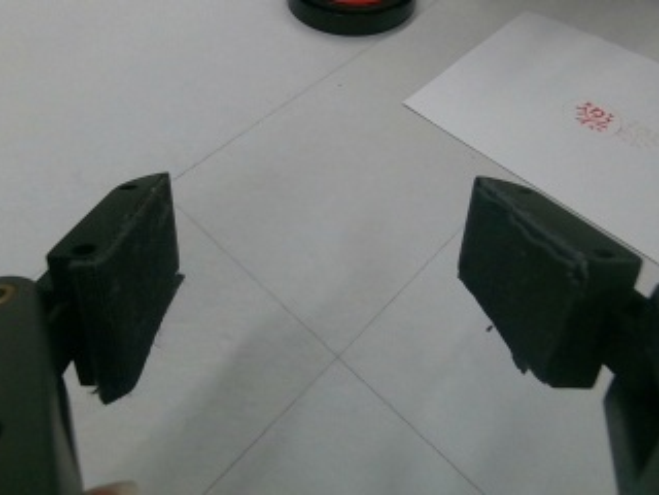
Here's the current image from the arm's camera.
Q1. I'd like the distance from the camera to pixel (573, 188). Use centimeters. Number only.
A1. 18

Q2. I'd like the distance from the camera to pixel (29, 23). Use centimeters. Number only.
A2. 22

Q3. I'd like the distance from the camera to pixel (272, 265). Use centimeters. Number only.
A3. 15

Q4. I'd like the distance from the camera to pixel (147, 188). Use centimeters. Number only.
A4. 9

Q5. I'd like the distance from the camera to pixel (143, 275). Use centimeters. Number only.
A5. 9

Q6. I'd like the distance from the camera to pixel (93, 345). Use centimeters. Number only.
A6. 7

